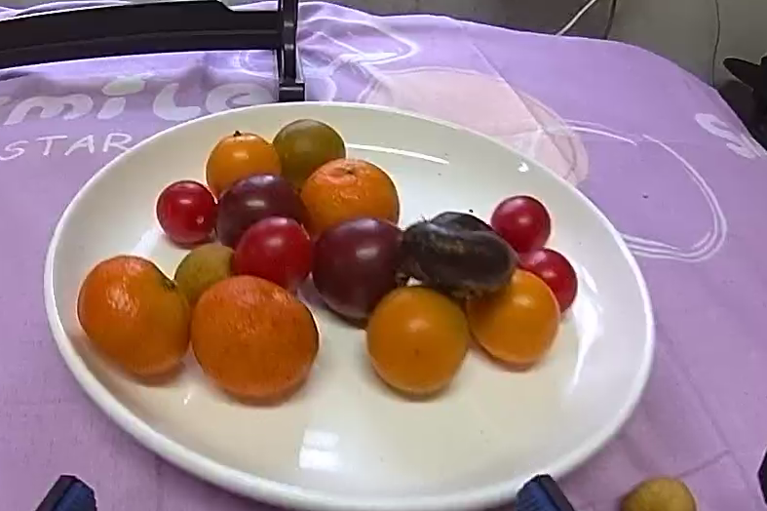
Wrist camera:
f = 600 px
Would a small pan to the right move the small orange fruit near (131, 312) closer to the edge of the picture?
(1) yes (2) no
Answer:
1
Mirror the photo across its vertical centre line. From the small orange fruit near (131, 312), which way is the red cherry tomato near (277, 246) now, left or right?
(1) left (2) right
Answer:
1
